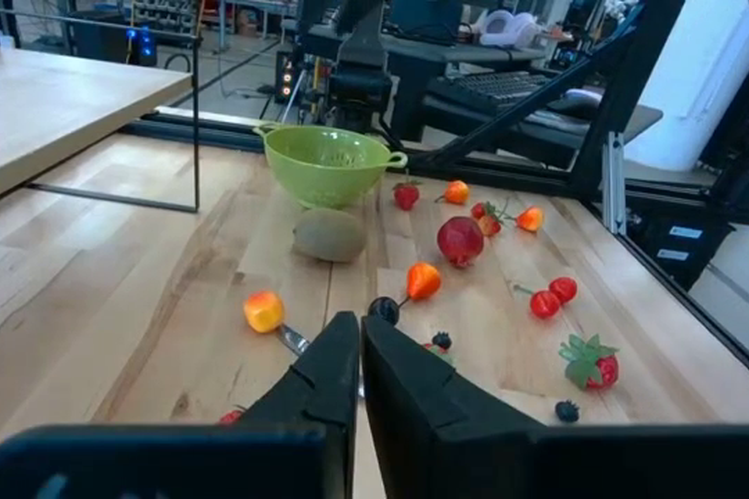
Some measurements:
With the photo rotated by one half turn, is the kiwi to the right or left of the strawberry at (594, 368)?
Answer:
Right
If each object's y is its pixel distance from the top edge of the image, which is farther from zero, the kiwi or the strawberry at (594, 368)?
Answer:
The strawberry
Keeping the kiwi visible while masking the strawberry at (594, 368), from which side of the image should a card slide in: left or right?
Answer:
Right
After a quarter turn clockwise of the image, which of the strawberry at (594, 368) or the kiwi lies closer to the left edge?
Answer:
The strawberry
